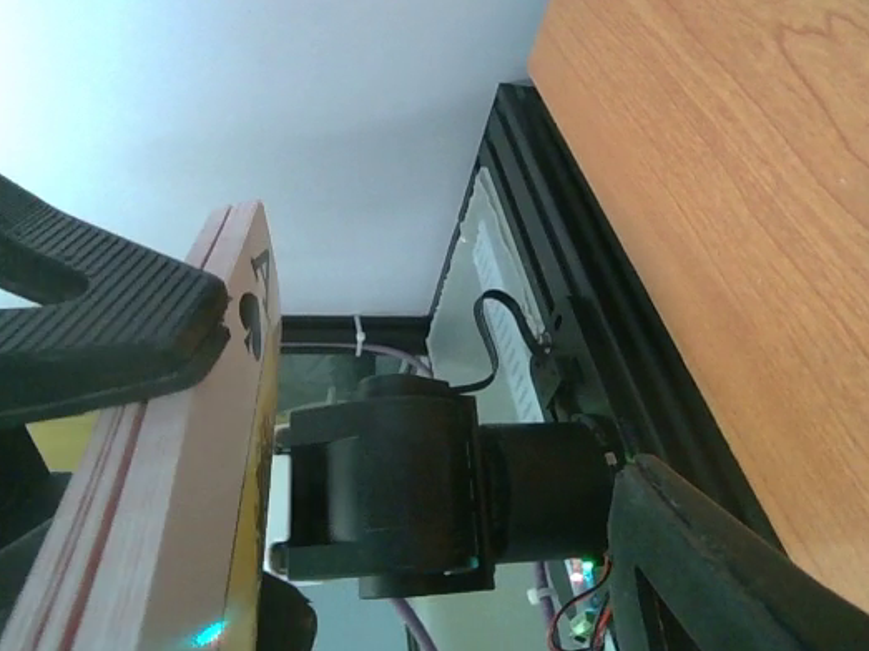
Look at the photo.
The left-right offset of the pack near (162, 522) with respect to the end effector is 22 millimeters left.
